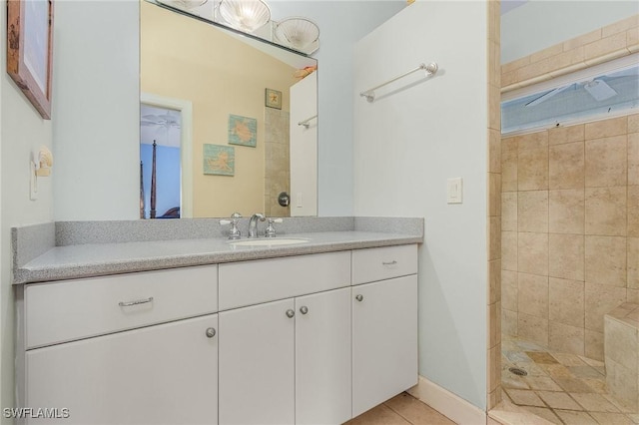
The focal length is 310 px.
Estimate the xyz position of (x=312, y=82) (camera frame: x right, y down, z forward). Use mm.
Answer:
(-48, -835, 1981)

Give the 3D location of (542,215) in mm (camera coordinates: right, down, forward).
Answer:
(1694, 27, 2348)

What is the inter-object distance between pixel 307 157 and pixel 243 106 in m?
0.48

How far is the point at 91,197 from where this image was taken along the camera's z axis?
1.31 meters

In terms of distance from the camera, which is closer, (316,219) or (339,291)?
(339,291)

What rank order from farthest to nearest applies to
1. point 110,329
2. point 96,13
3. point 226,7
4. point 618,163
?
point 618,163
point 226,7
point 96,13
point 110,329

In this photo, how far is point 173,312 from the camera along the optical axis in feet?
3.09

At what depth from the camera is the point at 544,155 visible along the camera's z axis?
2348 millimetres

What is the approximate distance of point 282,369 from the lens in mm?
1159

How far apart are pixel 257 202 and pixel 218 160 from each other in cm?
31

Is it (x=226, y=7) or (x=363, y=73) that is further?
(x=363, y=73)

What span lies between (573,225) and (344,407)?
2040 mm

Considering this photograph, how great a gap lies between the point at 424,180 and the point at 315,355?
1.02m

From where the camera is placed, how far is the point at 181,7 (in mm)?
1514

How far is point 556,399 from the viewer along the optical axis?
1637mm

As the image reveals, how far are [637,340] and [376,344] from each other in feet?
4.48

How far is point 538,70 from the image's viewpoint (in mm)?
2311

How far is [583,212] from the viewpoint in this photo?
2150 mm

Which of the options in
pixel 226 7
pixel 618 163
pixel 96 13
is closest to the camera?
pixel 96 13

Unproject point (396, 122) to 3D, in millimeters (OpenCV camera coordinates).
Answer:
(448, -524, 1792)

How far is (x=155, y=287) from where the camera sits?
3.00ft

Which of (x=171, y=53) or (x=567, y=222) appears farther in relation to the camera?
(x=567, y=222)

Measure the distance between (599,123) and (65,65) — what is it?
3042 mm
